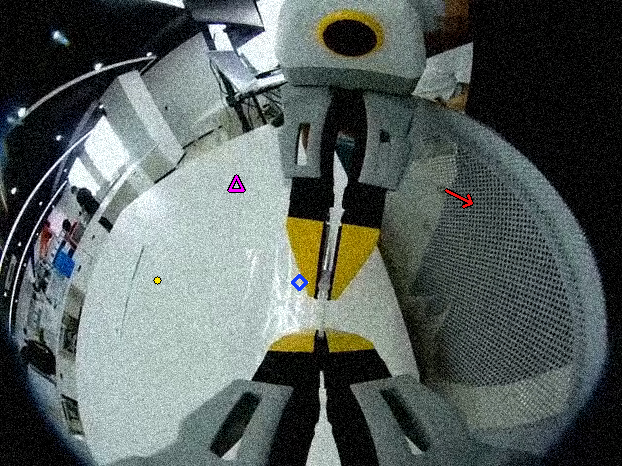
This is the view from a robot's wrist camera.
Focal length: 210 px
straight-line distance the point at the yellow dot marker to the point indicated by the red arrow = 21.9 inches
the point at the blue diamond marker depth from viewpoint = 10.4 inches
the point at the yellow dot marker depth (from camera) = 13.7 inches
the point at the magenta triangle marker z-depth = 18.6 inches
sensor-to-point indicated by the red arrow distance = 6.3 inches
